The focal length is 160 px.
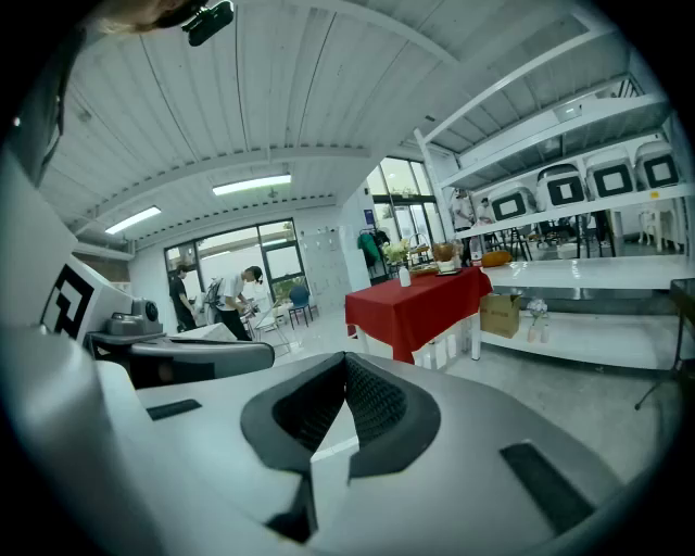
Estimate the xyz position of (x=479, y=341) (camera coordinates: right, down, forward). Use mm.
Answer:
(1012, 519, 1014)

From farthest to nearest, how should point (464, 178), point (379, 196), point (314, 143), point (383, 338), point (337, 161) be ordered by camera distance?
point (379, 196), point (337, 161), point (314, 143), point (464, 178), point (383, 338)

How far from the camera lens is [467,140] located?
1053 mm

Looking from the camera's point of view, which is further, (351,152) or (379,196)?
(379,196)

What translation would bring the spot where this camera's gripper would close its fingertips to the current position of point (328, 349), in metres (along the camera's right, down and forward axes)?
(-0.246, 0.907, 1.879)

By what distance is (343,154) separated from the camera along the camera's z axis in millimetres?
2255

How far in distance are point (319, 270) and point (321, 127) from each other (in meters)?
2.665

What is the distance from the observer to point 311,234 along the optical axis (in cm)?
373.2

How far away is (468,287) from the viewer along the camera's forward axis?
89.5 centimetres

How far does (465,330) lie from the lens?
1201mm

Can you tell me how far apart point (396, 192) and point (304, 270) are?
4064mm

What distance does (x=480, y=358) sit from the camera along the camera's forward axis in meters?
1.026

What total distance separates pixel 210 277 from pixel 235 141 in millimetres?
3120

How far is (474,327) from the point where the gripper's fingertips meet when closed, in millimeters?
1371

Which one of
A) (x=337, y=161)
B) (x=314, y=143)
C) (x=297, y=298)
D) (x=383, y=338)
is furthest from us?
(x=297, y=298)

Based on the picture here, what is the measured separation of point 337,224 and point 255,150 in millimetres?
2575

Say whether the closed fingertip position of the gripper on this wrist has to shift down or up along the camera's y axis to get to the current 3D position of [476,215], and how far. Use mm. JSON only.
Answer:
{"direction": "up", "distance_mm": 652}

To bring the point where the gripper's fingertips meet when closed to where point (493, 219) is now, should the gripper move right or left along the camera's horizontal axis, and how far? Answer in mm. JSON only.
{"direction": "right", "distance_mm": 1048}

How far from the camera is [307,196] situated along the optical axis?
146.08 inches

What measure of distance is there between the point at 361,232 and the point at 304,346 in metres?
3.168

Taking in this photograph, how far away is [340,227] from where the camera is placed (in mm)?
3910

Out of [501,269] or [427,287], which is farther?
[501,269]

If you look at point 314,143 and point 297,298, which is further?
point 297,298

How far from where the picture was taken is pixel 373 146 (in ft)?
7.452

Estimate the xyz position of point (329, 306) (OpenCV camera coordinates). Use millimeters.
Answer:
(-423, 738, 3664)

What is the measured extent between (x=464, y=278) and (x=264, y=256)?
3.985 m

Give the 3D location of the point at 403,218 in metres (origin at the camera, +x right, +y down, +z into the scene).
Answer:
(1.871, -1.885, 5.249)
